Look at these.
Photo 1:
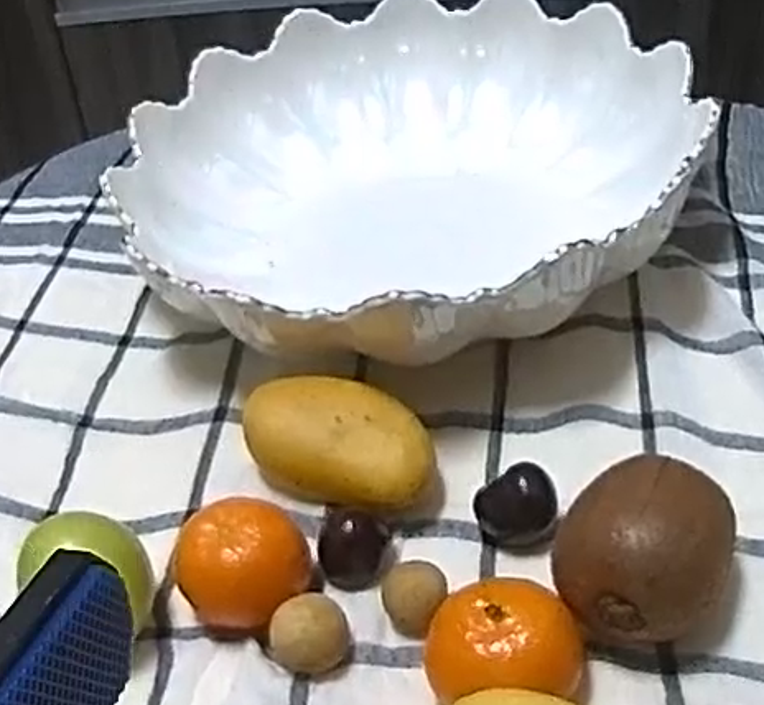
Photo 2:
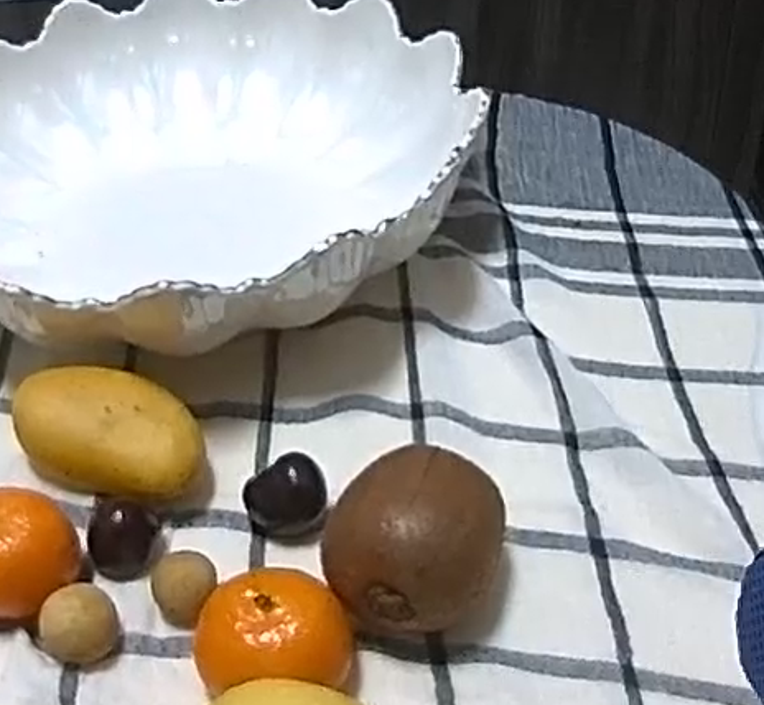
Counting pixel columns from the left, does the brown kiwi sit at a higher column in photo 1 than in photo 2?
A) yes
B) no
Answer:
A
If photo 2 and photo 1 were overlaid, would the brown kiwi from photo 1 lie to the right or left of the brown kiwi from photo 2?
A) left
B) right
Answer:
B
